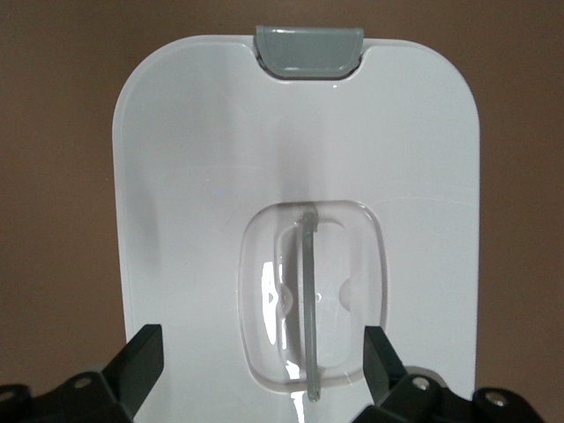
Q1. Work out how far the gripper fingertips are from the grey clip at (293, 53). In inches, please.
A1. 6.4

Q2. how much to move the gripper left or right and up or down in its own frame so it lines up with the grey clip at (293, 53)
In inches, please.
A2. 0.6 right, 6.1 up

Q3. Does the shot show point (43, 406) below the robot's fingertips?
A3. yes

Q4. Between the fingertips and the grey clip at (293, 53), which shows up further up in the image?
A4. the grey clip at (293, 53)

